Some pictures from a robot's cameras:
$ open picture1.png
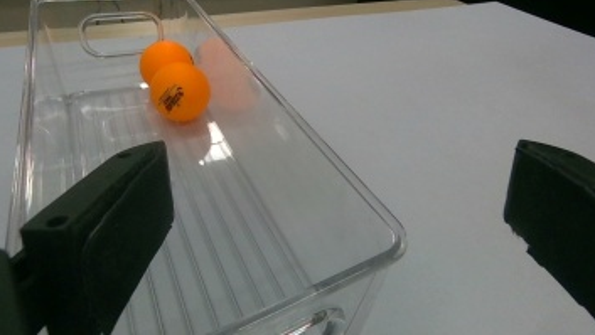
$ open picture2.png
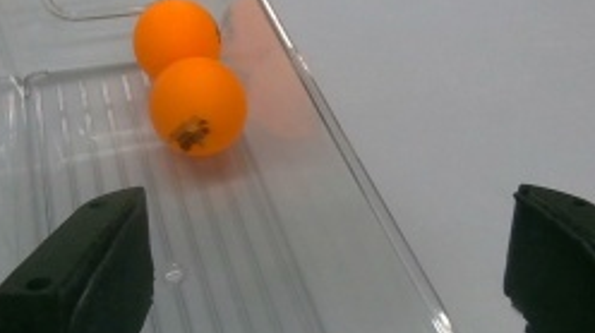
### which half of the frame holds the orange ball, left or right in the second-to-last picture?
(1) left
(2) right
(1)

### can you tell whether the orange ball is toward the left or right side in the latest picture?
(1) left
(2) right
(1)

